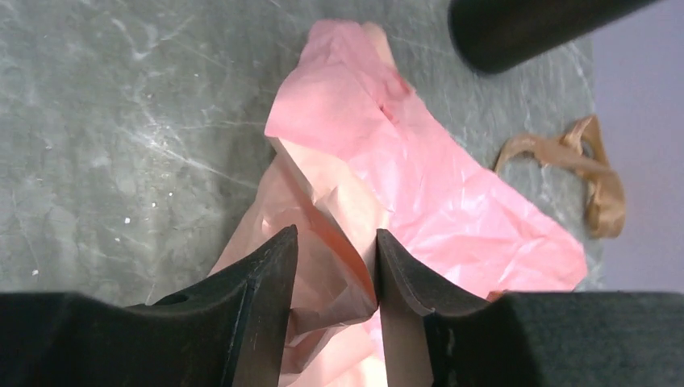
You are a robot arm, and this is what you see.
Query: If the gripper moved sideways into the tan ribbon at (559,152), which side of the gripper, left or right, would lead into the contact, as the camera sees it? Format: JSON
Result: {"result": "right"}
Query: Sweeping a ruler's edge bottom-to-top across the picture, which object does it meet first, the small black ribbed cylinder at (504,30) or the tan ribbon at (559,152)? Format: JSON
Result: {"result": "the tan ribbon"}
